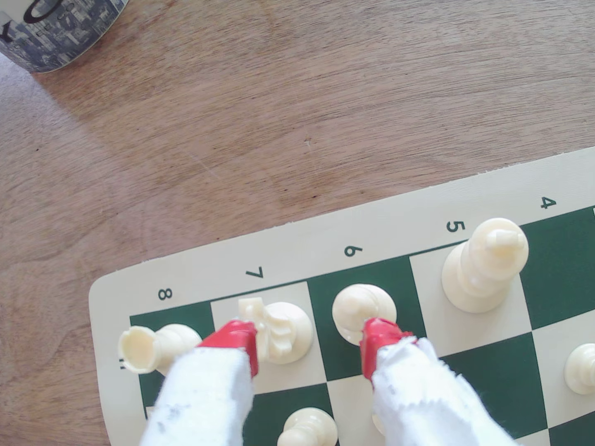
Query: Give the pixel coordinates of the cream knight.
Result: (279,330)
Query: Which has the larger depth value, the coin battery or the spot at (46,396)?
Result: not found
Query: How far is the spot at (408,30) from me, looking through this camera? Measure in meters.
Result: 0.200
